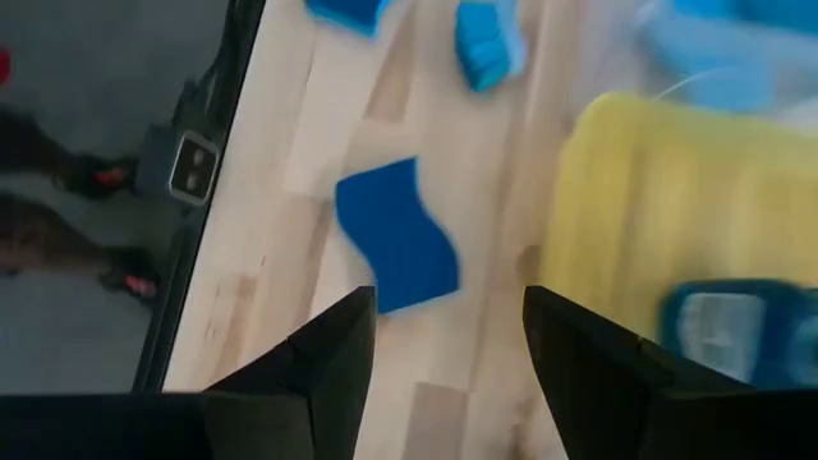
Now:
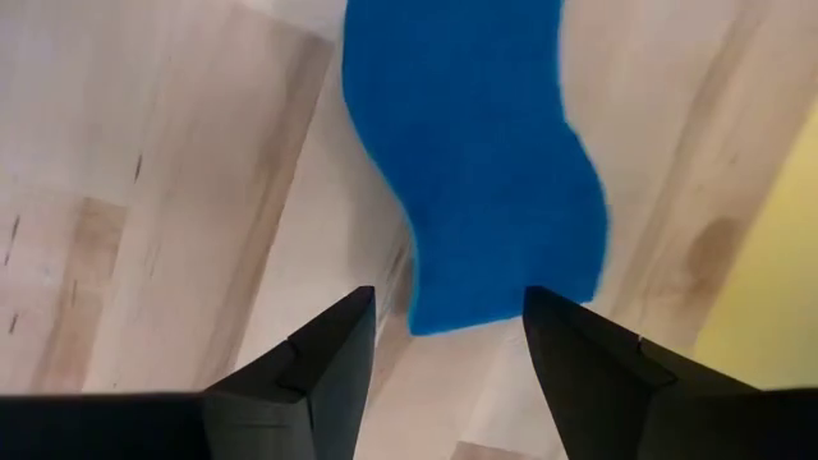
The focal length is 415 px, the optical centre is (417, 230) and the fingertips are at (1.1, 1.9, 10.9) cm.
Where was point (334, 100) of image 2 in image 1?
[336, 225]
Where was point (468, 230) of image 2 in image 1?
[401, 268]
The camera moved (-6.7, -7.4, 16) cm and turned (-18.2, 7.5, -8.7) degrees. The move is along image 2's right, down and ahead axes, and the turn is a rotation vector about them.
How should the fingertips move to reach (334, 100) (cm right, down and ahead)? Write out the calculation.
In image 1: (336, 225)
Lens distortion: small
Without the rotation = (336, 225) rotated by (18.2, -7.5, 8.7) degrees = (283, 67)
Disparity in x = 283 - 334 = -51 px
Pixels from centre = 283 - 417 = -134 px
Depth = (focal length × move right - pixels from centre × move ahead) / disparity = (415 × (-6.7) - (-134) × 16) / (-51) = (-2780.5 - (-2144)) / (-51) = -636.5 / (-51) = 12.5 cm
Right of the camera = (x - centre x) × depth / focal length = (334 - 417) × 12.5 / 415 = -2.5 cm
Down from the camera = (y - centre y) × depth / focal length = (100 - 230) × 12.5 / 415 = -3.9 cm
From the fingertips = (right, down, depth) - fingertips = (-2.5, -3.9, 12.5) - (1.1, 1.9, 10.9) = (-3.6, -5.8, 1.6) cm
Would closing now pinch that exact spot? no
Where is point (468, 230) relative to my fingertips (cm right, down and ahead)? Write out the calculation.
In image 1: (401, 268)
Lens distortion: small
Without the rotation = (401, 268) rotated by (18.2, -7.5, 8.7) degrees = (349, 127)
Disparity in x = 349 - 468 = -119 px
Pixels from centre = 349 - 417 = -68 px
Depth = (focal length × move right - pixels from centre × move ahead) / disparity = (415 × (-6.7) - (-68) × 16) / (-119) = (-2780.5 - (-1088)) / (-119) = -1692.5 / (-119) = 14.2 cm
Right of the camera = (x - centre x) × depth / focal length = (468 - 417) × 14.2 / 415 = 1.7 cm
Down from the camera = (y - centre y) × depth / focal length = (230 - 230) × 14.2 / 415 = 0.0 cm
From the fingertips = (right, down, depth) - fingertips = (1.7, 0.0, 14.2) - (1.1, 1.9, 10.9) = (0.6, -1.9, 3.3) cm
Would closing now pinch that exact spot? no
